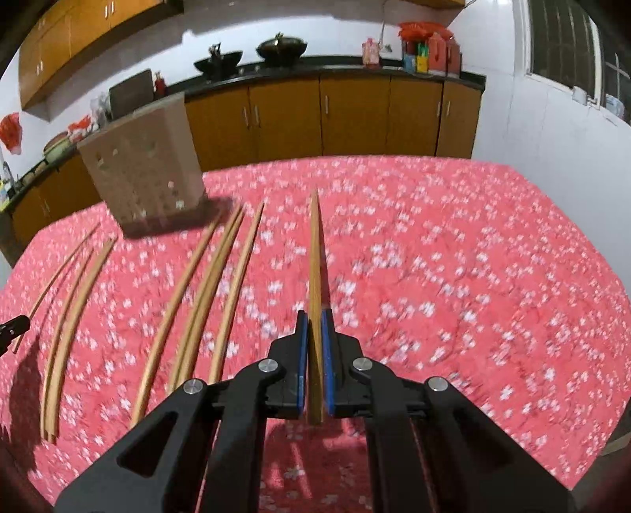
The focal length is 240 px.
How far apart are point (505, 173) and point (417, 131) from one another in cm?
119.9

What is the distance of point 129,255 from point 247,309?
18.1cm

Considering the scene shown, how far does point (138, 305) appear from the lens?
0.176m

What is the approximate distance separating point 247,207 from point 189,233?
0.075 m

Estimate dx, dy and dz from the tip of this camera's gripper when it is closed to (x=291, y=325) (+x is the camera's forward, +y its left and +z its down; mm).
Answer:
(34, 18, 11)

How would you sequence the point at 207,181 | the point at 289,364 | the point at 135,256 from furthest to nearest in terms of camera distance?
the point at 207,181 → the point at 135,256 → the point at 289,364

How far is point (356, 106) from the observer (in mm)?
1192

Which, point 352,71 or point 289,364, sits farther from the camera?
point 352,71

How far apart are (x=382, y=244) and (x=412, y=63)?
1886mm

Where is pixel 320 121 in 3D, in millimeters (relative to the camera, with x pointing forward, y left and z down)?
(1228, -29, -764)

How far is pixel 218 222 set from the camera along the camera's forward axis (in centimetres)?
25.8

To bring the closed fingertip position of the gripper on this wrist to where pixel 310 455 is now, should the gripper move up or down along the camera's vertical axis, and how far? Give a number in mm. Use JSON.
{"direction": "down", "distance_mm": 73}

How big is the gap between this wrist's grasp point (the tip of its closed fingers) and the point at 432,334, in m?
0.085

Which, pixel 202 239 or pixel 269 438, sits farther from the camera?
pixel 202 239

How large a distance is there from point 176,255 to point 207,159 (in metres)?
1.278

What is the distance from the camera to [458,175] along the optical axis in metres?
0.335

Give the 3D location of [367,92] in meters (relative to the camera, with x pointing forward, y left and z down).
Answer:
(1.135, -0.298, -0.929)

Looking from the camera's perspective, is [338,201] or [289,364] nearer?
[289,364]

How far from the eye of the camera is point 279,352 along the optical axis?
0.089 m

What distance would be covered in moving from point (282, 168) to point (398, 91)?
4.182 feet

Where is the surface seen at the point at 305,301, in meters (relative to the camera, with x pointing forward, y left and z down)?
(0.178, 0.007, 0.033)

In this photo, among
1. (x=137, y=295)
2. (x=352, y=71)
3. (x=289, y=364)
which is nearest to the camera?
(x=289, y=364)

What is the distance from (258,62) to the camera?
4.236 feet

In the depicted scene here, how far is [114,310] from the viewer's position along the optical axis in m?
0.171

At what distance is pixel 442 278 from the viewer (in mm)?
186

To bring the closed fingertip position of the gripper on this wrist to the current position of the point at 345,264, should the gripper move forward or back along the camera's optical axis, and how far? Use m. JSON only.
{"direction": "forward", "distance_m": 0.074}

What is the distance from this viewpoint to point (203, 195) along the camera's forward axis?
0.871 ft
